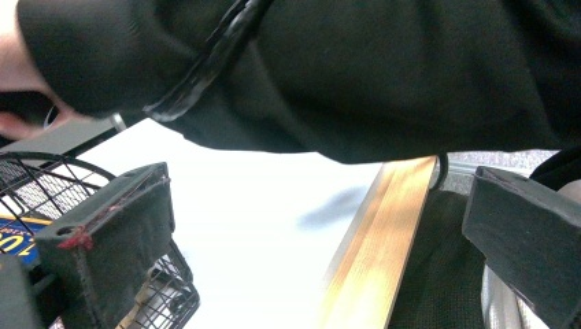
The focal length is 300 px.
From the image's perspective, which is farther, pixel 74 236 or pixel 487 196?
pixel 487 196

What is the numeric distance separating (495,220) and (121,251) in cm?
9.3

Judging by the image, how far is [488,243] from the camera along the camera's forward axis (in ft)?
0.266

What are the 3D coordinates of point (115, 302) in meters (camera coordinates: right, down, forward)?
(-0.039, 0.030, 0.065)

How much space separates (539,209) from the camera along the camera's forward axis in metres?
0.067

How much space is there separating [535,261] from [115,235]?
0.315 ft

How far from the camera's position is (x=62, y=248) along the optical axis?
0.054 metres

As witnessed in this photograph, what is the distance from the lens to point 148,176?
0.260 ft

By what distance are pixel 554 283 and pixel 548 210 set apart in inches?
0.66

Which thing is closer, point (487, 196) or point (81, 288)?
point (81, 288)

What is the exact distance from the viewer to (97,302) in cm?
6.0

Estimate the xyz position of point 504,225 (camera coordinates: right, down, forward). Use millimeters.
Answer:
(55, 15, 75)

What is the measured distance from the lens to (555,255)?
0.065 metres

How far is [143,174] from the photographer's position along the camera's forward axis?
0.259ft

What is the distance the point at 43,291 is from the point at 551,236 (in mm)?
103

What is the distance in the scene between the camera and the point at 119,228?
0.066 m

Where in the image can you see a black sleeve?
(356, 76)
